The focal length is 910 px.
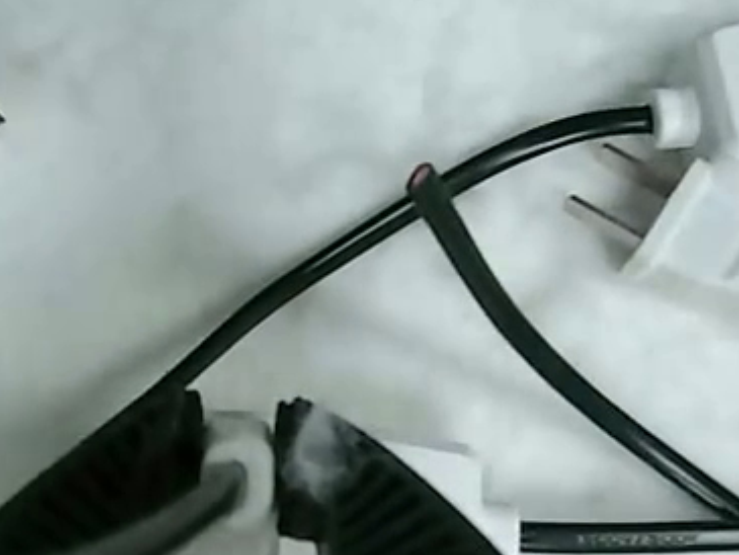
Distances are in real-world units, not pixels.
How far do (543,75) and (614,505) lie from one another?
8.5 centimetres

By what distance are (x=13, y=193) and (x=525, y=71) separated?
0.345 ft

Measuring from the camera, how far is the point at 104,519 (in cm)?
10.3

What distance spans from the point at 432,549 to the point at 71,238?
102mm

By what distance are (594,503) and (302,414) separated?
2.67 inches

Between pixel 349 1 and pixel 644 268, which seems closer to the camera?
pixel 644 268

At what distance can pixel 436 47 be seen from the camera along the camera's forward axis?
0.191 metres

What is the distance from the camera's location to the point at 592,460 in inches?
6.60

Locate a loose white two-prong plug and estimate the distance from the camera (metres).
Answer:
[689, 238], 0.168 metres

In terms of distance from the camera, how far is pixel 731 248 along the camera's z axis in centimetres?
17.0

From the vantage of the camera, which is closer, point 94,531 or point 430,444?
point 94,531

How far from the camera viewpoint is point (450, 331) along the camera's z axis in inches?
6.80

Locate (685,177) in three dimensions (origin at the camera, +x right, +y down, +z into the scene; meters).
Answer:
(0.056, -0.018, 0.171)

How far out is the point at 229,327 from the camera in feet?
0.534

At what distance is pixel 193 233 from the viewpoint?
17.4cm

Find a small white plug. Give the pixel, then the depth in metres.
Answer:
(237, 509), 0.117 metres

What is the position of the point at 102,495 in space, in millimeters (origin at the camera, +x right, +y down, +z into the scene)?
(-32, 26, 106)

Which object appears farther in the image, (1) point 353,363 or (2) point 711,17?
(2) point 711,17

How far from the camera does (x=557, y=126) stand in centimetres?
17.9
